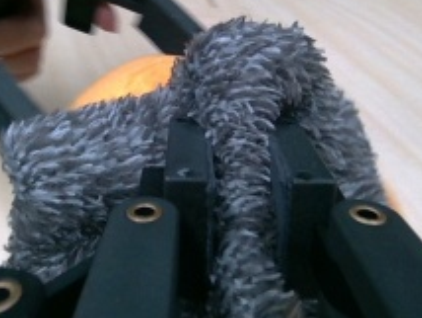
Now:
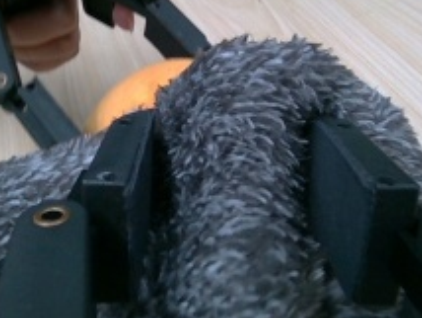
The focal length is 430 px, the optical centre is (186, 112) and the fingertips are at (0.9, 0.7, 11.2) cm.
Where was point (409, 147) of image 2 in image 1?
[359, 135]
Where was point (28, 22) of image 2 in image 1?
[1, 31]
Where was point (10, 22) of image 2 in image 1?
out of view
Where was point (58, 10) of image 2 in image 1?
[32, 21]
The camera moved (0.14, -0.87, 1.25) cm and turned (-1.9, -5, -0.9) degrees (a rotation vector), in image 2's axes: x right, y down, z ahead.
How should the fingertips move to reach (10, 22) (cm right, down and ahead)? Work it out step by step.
Match in image 1: out of view, so can't triangulate
Estimated depth ≈ 20.7 cm
Right of the camera = (x - centre x) × depth / focal length = (10 - 186) × 20.7 / 430 = -8.5 cm
Down from the camera = (y - centre y) × depth / focal length = (22 - 112) × 20.7 / 430 = -4.3 cm
From the fingertips = (right, down, depth) - fingertips = (-8.5, -4.3, 20.7) - (0.9, 0.7, 11.2) = (-9.4, -5.0, 9.5) cm
If I closed now, would that point be between the fingertips? no
